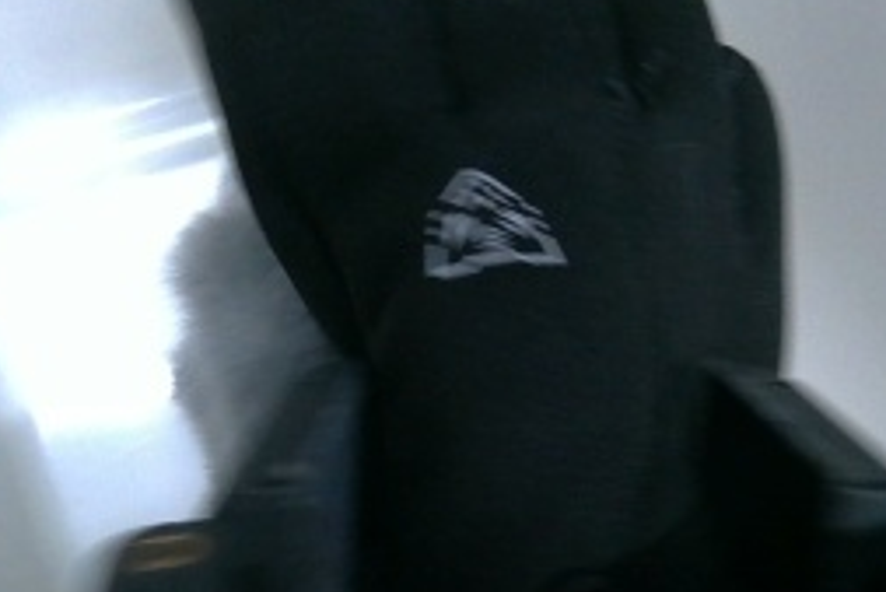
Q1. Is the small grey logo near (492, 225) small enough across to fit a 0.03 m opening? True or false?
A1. true

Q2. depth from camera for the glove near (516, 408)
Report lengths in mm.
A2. 94

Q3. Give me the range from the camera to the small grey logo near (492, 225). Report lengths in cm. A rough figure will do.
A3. 11

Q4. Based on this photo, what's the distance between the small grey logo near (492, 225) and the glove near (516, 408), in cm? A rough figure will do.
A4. 3

